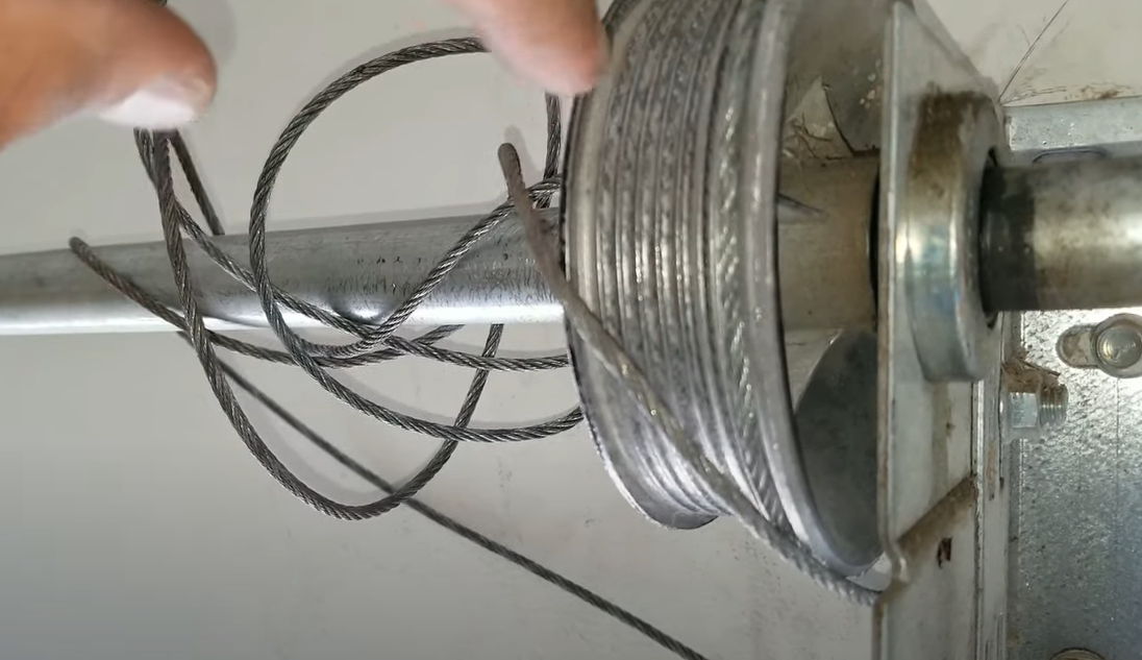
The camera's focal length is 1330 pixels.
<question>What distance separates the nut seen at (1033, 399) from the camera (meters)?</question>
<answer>Approximately 0.245m.</answer>
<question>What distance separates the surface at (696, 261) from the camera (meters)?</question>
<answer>Approximately 0.200m.</answer>
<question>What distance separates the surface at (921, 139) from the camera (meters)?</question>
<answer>Approximately 0.196m.</answer>
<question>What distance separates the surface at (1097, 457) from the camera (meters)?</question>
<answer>Approximately 0.267m.</answer>
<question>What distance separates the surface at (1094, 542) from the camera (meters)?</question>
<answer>Approximately 0.270m.</answer>
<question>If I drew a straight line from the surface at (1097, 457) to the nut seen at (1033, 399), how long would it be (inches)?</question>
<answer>Around 1.3in.</answer>
